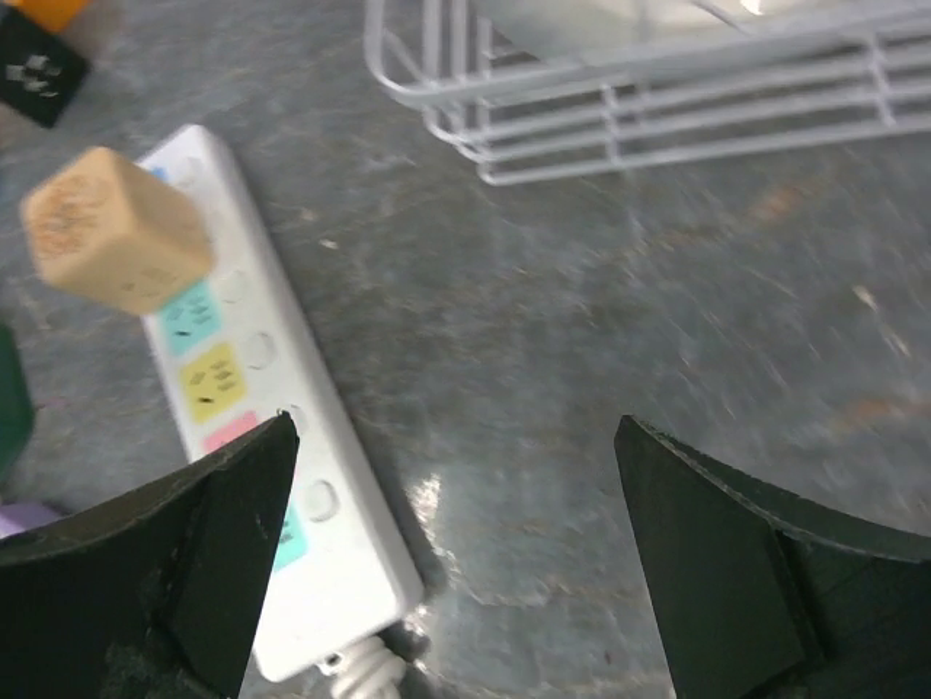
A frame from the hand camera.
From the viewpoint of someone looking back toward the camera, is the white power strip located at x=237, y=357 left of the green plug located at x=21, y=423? Yes
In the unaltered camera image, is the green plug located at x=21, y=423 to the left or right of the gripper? Left
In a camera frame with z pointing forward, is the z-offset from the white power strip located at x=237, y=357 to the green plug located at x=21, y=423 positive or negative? Negative
